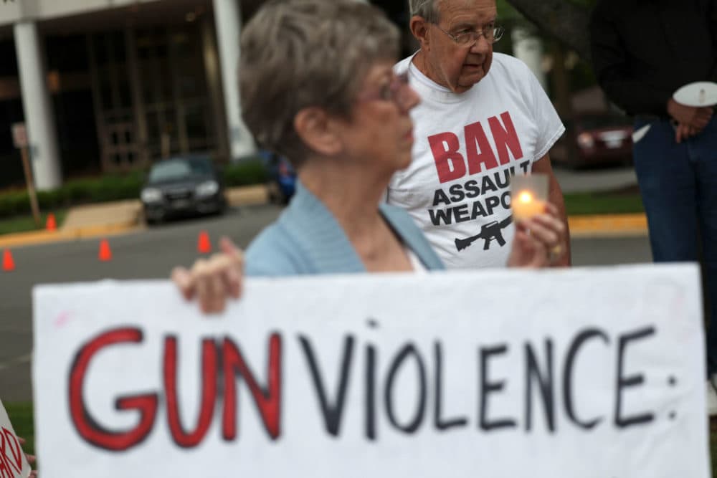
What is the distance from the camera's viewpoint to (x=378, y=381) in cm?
205

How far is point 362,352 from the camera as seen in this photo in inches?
81.0

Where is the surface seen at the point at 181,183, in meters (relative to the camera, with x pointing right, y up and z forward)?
(-3.62, 1.14, 24.02)

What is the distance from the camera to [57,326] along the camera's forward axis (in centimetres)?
204

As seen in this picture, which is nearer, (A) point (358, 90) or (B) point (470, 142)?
(A) point (358, 90)

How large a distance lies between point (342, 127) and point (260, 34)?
0.73 feet

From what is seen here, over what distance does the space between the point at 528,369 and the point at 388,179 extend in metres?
0.44

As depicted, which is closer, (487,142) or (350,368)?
(350,368)

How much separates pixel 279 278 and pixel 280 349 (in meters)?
0.13

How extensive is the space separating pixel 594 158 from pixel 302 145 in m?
23.6

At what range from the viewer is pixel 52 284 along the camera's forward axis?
14812 mm

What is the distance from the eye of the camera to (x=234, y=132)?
1310 inches

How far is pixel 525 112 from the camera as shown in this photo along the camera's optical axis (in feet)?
11.7

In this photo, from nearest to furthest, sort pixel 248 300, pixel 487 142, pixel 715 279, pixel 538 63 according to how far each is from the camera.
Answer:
pixel 248 300 → pixel 487 142 → pixel 715 279 → pixel 538 63

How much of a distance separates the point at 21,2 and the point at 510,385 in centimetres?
3579

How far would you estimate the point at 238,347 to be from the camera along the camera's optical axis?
2.03m

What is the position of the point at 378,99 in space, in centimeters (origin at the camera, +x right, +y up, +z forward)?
(4, 25, 211)

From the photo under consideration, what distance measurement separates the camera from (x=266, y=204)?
26.7m

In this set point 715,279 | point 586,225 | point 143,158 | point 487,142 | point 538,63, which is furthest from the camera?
point 143,158

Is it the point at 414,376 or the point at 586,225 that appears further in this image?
the point at 586,225

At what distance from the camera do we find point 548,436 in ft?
6.83

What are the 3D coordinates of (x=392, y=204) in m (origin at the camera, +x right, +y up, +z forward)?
(0.10, 0.11, 3.61)

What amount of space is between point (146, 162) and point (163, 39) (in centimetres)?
489
